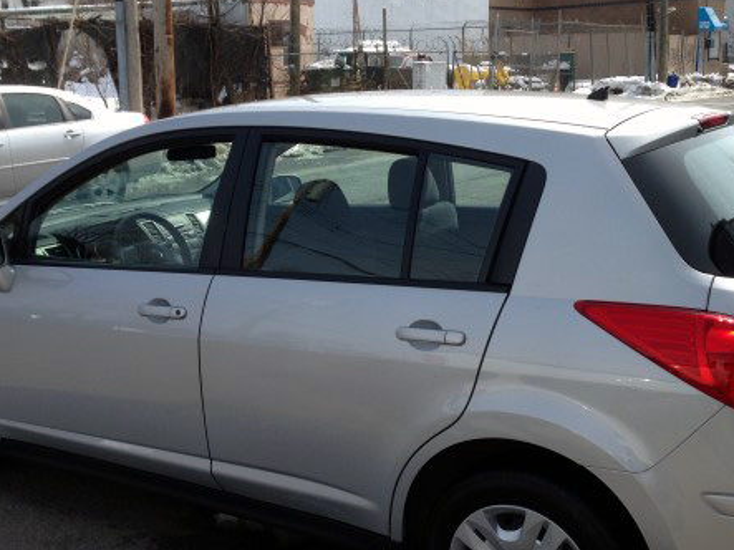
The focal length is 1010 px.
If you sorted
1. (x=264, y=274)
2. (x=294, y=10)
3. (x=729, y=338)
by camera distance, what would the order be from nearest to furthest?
(x=729, y=338) → (x=264, y=274) → (x=294, y=10)

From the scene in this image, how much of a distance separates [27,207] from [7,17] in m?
17.5

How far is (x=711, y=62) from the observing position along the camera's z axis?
63.6 metres

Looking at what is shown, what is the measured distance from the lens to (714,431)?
2.63 metres

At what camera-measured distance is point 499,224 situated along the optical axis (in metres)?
3.01

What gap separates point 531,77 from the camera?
124 ft

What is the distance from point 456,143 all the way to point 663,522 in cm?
126

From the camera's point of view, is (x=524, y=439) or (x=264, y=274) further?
(x=264, y=274)

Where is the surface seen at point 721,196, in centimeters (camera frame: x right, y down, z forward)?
(105, -23, 304)

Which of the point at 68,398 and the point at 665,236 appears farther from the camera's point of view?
the point at 68,398

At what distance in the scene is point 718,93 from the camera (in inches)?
1642

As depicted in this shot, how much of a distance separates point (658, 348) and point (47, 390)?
7.87 feet

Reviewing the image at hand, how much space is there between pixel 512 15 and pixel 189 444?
6746cm

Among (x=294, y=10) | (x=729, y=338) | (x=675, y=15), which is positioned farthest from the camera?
(x=675, y=15)

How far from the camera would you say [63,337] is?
3815 mm

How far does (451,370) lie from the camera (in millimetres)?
2931

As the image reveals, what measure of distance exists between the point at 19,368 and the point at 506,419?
2129mm

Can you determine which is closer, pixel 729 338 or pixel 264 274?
pixel 729 338

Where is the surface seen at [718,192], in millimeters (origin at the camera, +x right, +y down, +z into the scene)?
(1045, -244, 3040)

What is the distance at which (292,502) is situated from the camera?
3400 mm

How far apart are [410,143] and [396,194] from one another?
0.17 m

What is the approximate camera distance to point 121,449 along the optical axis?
149 inches

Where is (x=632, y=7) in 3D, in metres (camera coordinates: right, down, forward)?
(17.41, -17.58, 67.26)
